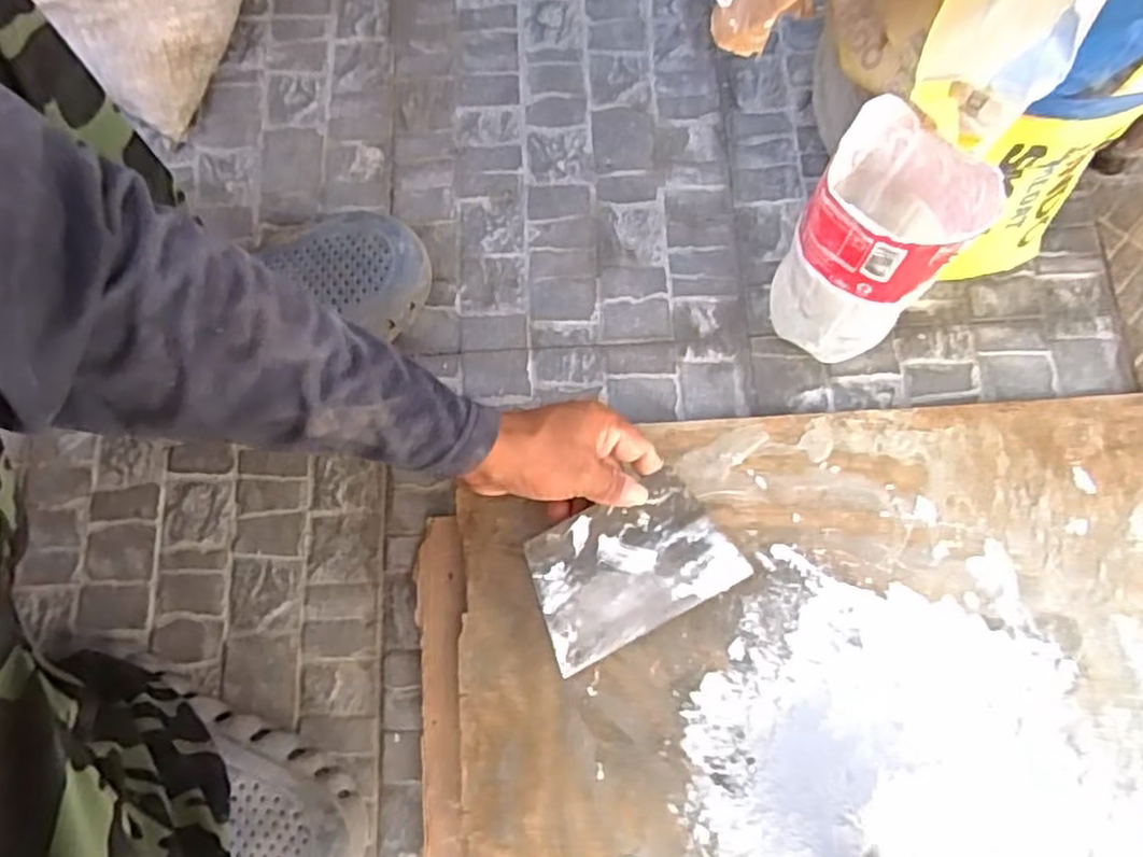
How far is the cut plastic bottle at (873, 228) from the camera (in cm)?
50.6
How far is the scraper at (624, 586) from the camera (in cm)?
52.2
